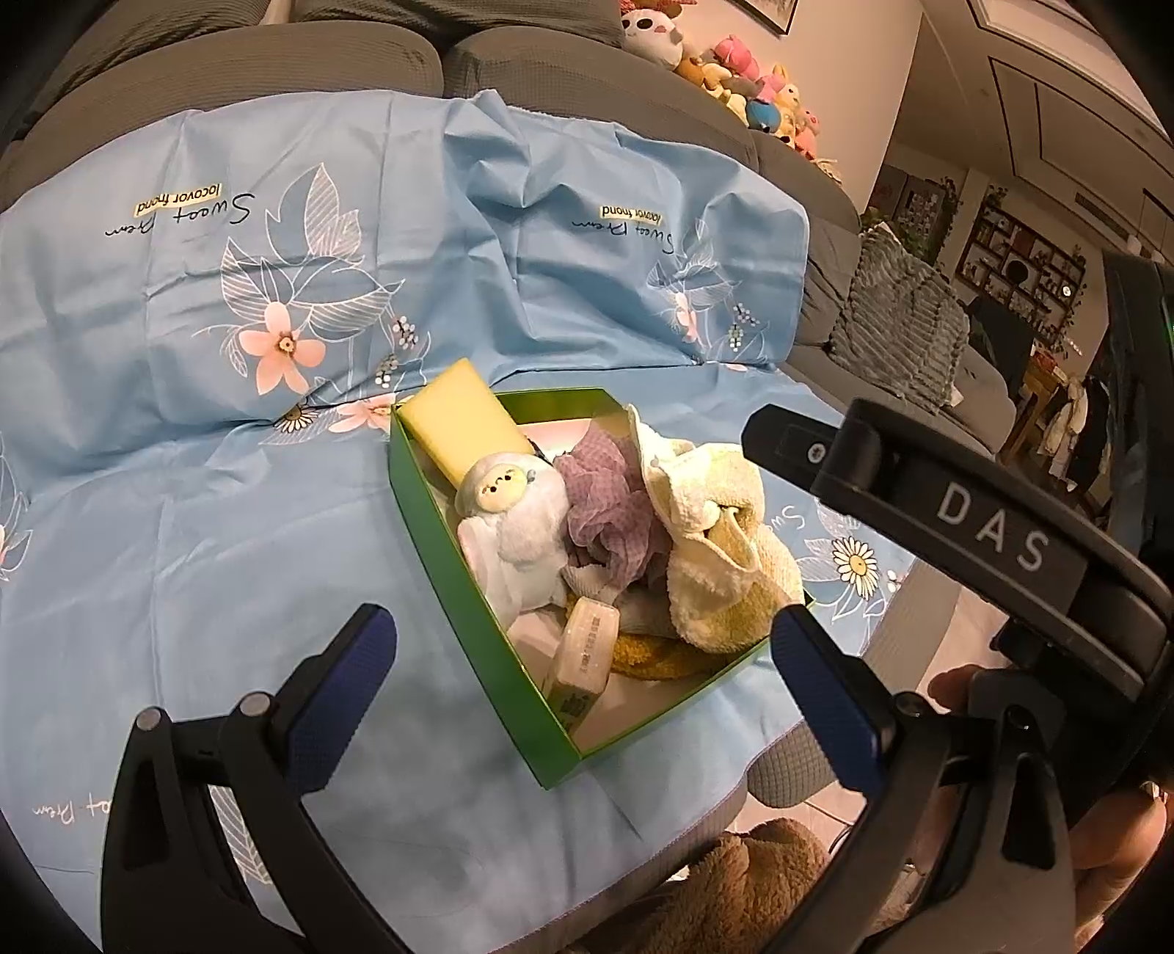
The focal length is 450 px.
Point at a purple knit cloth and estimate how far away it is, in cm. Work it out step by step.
Location: (608, 505)
Edge pixels: (567, 519), (646, 492)
Size in the image = sqrt((646 - 567)**2 + (519 - 492)**2) = 83 px
Real size ~ 4.9 cm
Distance = focal length * real size / size in the image = 450 * 4.9 / 83 = 26.6 cm
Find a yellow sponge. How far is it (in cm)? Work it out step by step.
Location: (461, 422)
Edge pixels: (428, 456), (500, 402)
Size in the image = sqrt((500 - 428)**2 + (456 - 402)**2) = 90 px
Real size ~ 6.5 cm
Distance = focal length * real size / size in the image = 450 * 6.5 / 90 = 32.5 cm
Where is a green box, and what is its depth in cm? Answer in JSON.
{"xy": [469, 587], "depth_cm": 21.7}
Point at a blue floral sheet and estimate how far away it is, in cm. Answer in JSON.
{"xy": [219, 456], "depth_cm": 31.7}
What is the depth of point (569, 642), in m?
0.20
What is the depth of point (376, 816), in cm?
16.7
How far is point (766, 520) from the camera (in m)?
0.42
